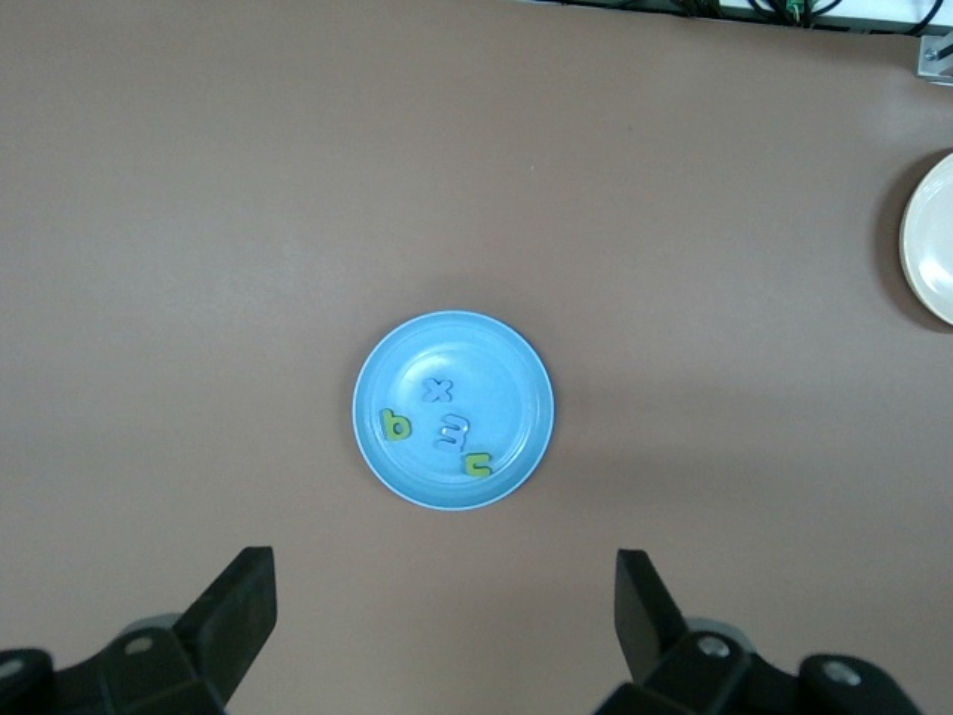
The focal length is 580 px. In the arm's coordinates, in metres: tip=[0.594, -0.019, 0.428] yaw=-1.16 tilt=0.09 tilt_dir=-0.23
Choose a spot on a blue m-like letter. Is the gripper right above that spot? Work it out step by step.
Blue m-like letter: at (454, 435)
Going straight down, the gripper lands at: (450, 418)
Offset right in the image ~ 0.004 m
Offset up in the image ~ -0.017 m
Image right, in the arm's axes = (cos(yaw), sin(yaw)) = (cos(-1.16), sin(-1.16)) = (0.399, -0.917)
Image up, in the arm's axes = (-sin(yaw), cos(yaw)) = (0.917, 0.399)
Move = offset right * image right + offset up * image up = 0.004 * (0.399, -0.917) + (-0.017) * (0.917, 0.399) = (-0.014, -0.010) m
Goal = tip + move = (0.594, -0.019) + (-0.014, -0.010) = (0.580, -0.029) m
Length of the move = sqrt((-0.014)**2 + (-0.010)**2) = 0.017 m
Lined up (within 0.02 m)? 0.017 < 0.02, so yes
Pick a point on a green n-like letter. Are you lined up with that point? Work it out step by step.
Green n-like letter: at (477, 464)
Going straight down, the gripper lands at: (450, 418)
Offset right in the image ~ 0.026 m
Offset up in the image ~ -0.047 m
Image right, in the arm's axes = (cos(yaw), sin(yaw)) = (cos(-1.16), sin(-1.16)) = (0.399, -0.917)
Image up, in the arm's axes = (-sin(yaw), cos(yaw)) = (0.917, 0.399)
Move = offset right * image right + offset up * image up = 0.026 * (0.399, -0.917) + (-0.047) * (0.917, 0.399) = (-0.033, -0.043) m
Goal = tip + move = (0.594, -0.019) + (-0.033, -0.043) = (0.561, -0.062) m
Length of the move = sqrt((-0.033)**2 + (-0.043)**2) = 0.054 m
Lined up (within 0.02 m)? 0.054 >= 0.02, so no
